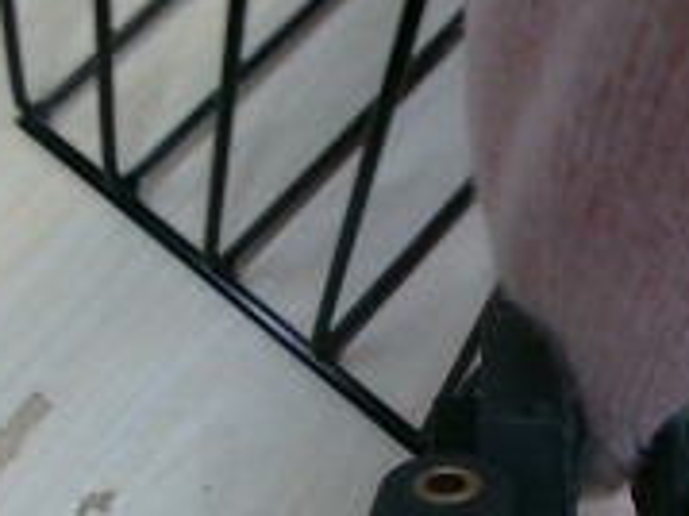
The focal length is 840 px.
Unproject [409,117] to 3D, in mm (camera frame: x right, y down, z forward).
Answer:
(17, -36, 216)

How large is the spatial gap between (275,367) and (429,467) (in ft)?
0.415

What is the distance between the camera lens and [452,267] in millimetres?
201

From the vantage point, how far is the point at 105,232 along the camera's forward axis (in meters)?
0.217

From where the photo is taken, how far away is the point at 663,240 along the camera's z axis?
71 mm

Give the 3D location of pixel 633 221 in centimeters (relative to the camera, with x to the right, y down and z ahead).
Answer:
(2.6, -0.3, 7.3)

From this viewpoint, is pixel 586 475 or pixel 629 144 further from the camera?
pixel 586 475

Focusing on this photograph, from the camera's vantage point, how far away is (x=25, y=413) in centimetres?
20.5

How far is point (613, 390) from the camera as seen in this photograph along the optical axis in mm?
84

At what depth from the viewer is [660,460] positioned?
8.2 centimetres

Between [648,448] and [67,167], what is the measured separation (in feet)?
0.577

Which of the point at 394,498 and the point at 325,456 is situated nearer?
the point at 394,498

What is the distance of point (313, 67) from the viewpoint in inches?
8.85

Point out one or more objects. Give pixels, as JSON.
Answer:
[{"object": "wire rack", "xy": [221, 129]}]

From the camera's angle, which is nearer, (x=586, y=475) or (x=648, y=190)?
(x=648, y=190)

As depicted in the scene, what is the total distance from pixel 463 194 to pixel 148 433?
0.300 feet

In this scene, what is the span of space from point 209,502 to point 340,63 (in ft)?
0.372

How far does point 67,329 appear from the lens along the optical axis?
0.210m
